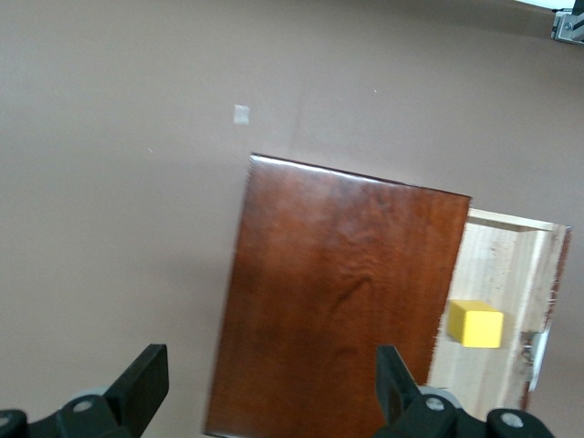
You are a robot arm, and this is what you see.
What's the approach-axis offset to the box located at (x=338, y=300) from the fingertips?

About 24.2 cm.

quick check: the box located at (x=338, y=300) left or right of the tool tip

Right, I think.

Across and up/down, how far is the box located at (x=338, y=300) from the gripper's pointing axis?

Shift 6.0 cm to the right and 4.9 cm down.

